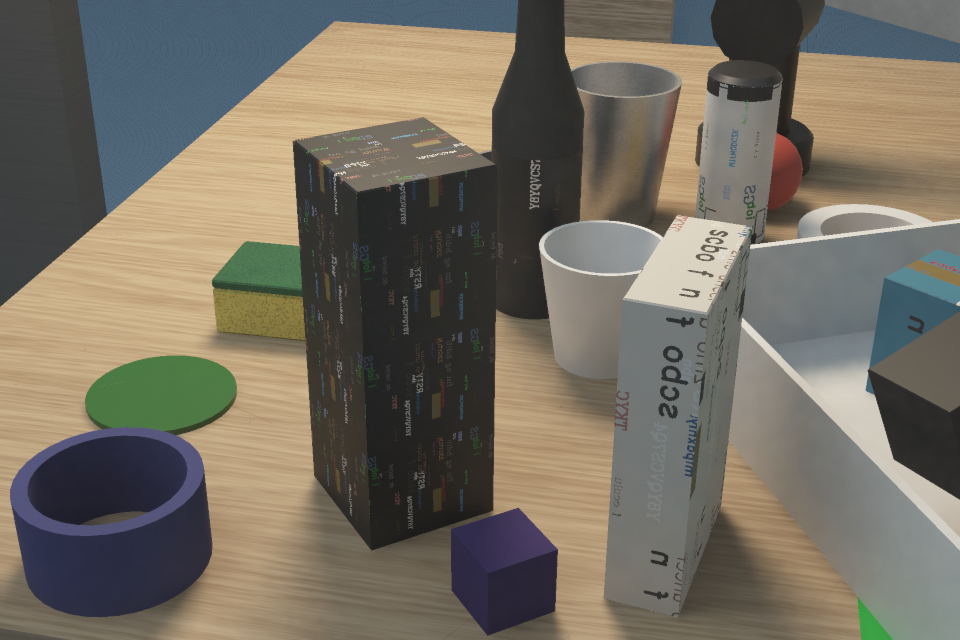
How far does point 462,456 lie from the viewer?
2.216 feet

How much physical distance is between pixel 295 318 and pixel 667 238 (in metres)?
0.32

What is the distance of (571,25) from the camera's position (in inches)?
138.41

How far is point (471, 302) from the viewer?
25.05 inches

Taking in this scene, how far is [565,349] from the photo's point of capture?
825 mm

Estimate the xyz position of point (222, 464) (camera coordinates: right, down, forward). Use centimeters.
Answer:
(-14.5, 8.1, 74.1)

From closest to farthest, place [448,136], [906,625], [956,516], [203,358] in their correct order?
1. [906,625]
2. [448,136]
3. [956,516]
4. [203,358]

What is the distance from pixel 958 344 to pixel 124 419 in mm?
462

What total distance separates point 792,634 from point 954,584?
0.287 feet

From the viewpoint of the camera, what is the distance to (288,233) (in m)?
1.02

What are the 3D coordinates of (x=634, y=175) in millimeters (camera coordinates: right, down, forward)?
(117, -109, 997)

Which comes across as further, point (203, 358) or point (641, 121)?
point (641, 121)

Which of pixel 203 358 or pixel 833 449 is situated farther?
pixel 203 358

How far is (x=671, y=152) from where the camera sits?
1176 mm

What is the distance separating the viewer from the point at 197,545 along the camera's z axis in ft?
2.12

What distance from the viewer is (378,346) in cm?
62.0

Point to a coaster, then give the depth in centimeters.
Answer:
(162, 394), 79.9 centimeters

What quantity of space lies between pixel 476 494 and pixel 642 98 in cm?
38.8
